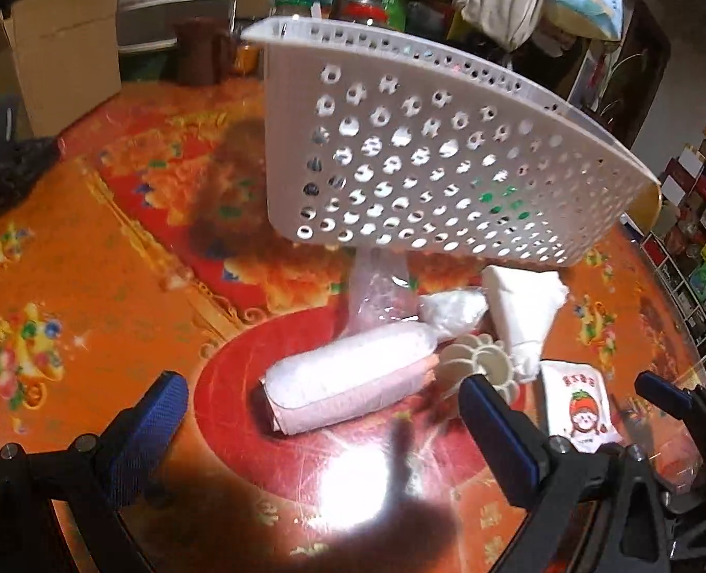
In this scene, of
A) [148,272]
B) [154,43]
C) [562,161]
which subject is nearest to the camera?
[562,161]

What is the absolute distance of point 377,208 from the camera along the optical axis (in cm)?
16.8

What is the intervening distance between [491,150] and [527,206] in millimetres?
53

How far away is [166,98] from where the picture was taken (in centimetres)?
33.1

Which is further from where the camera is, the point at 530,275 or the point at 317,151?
the point at 530,275

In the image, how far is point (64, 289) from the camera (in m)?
0.14

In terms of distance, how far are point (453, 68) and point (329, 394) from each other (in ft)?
1.07

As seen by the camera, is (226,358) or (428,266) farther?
(428,266)

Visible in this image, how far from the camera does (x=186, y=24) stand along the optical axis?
0.29 meters

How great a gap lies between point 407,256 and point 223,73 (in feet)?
1.37

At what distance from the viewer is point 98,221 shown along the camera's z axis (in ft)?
0.57

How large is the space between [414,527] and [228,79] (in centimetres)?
56.9

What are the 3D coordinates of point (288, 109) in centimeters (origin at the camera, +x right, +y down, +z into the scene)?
(-2.5, -7.3, 11.5)

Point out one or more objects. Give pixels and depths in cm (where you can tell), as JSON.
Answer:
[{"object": "ribbed beige ball", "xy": [483, 363], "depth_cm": 13.6}, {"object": "brown jug", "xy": [198, 53], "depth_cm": 33.4}, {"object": "white folded cloth", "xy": [524, 305], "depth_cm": 17.3}, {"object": "white perforated basket", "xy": [436, 160], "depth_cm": 13.8}, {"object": "cardboard box", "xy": [55, 50]}, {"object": "tomato cartoon", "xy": [576, 410], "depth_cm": 15.0}]

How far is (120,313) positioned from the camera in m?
0.14

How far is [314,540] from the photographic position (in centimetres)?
10.0

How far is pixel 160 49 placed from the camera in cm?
35.2

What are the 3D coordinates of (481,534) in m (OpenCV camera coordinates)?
(0.065, 0.118, 0.110)
